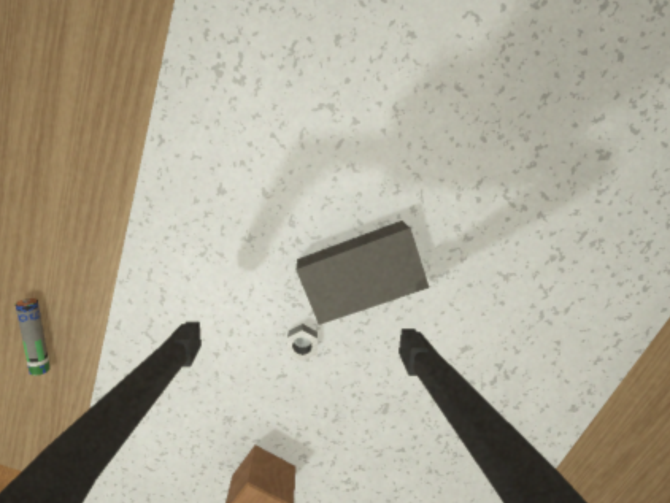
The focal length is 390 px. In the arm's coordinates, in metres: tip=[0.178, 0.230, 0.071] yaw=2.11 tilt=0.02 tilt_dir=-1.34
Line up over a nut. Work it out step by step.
Nut: at (299, 349)
Spot straight below the gripper: (301, 298)
Error right in the image ≈ -0.001 m
Error up in the image ≈ -0.029 m
Image right, in the arm's axes = (cos(yaw), sin(yaw)) = (cos(2.11), sin(2.11)) = (-0.513, 0.858)
Image up, in the arm's axes = (-sin(yaw), cos(yaw)) = (-0.858, -0.513)
Move = error right · image right + error up · image up = -0.001 · (-0.513, 0.858) + (-0.029) · (-0.858, -0.513) = (0.025, 0.014) m
Goal = tip + move = (0.178, 0.230) + (0.025, 0.014) = (0.203, 0.244) m
Distance to move = √(0.025² + 0.014²) = 0.029 m
Lined up before moving (within 0.02 m)? 0.029 ≥ 0.02, so no
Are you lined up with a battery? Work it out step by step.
Battery: at (32, 337)
Spot straight below the gripper: (301, 298)
Error right in the image ≈ -0.148 m
Error up in the image ≈ -0.026 m
Image right, in the arm's axes = (cos(yaw), sin(yaw)) = (cos(2.11), sin(2.11)) = (-0.513, 0.858)
Image up, in the arm's axes = (-sin(yaw), cos(yaw)) = (-0.858, -0.513)
Move = error right · image right + error up · image up = -0.148 · (-0.513, 0.858) + (-0.026) · (-0.858, -0.513) = (0.098, -0.114) m
Goal = tip + move = (0.178, 0.230) + (0.098, -0.114) = (0.276, 0.116) m
Distance to move = √(0.098² + (-0.114)²) = 0.150 m
Lined up (within 0.02 m)? 0.150 ≥ 0.02, so no
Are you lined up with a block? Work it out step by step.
Block: at (362, 272)
Spot straight below the gripper: (301, 298)
Error right in the image ≈ 0.028 m
Error up in the image ≈ 0.022 m
Image right, in the arm's axes = (cos(yaw), sin(yaw)) = (cos(2.11), sin(2.11)) = (-0.513, 0.858)
Image up, in the arm's axes = (-sin(yaw), cos(yaw)) = (-0.858, -0.513)
Move = error right · image right + error up · image up = 0.028 · (-0.513, 0.858) + 0.022 · (-0.858, -0.513) = (-0.033, 0.013) m
Goal = tip + move = (0.178, 0.230) + (-0.033, 0.013) = (0.145, 0.243) m
Distance to move = √((-0.033)² + 0.013²) = 0.035 m
Lined up (within 0.02 m)? 0.035 ≥ 0.02, so no
